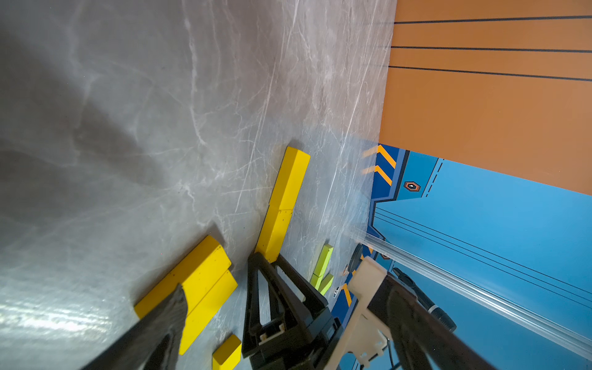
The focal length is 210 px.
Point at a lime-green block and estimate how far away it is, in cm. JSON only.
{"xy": [327, 249], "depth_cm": 43.2}
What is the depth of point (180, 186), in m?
0.13
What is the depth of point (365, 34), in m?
0.28
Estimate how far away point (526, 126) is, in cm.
36.2
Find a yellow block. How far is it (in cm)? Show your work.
Position in the image: (198, 271)
Edge pixels: (170, 271), (199, 301)
Apparent size = √((199 - 170)² + (301 - 271)²) = 42 px
Physical size ≈ 3.1 cm
Depth = focal length · physical size / apparent size = 210 · 3.1 / 42 = 15.5 cm
